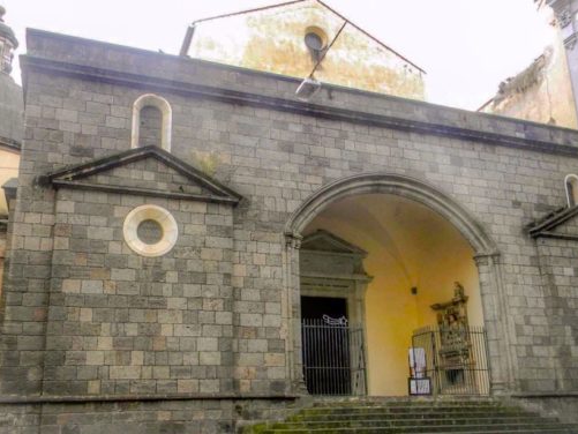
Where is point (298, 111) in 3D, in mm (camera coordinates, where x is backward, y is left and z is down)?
(-11641, -159, -1820)

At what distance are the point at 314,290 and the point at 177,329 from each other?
4.80m

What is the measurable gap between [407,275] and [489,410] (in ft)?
15.5

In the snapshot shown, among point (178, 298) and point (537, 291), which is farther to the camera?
point (537, 291)

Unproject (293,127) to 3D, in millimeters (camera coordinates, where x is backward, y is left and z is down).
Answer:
(-11563, -79, -1531)

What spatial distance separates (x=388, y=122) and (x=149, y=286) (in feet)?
17.6

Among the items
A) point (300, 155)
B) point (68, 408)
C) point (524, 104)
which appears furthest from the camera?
point (524, 104)

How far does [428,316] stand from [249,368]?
6.14m

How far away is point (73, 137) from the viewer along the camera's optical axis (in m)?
9.99

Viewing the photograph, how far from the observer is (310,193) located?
11259mm

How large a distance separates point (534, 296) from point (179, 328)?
6.55m

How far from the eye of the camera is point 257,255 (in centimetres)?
1050

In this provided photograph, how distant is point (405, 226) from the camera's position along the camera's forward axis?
580 inches

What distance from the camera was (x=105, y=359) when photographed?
9054 mm

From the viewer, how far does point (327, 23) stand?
17207mm

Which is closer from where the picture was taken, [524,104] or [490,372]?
[490,372]

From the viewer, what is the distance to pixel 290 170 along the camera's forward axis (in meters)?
11.3

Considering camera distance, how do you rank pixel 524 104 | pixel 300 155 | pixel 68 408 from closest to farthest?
pixel 68 408
pixel 300 155
pixel 524 104

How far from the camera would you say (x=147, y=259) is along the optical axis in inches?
382

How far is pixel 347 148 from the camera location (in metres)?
11.9

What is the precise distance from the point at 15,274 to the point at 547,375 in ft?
28.9

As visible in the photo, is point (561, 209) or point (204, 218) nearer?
point (204, 218)

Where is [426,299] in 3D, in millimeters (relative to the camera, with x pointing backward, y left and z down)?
(-14917, -3030, 1821)
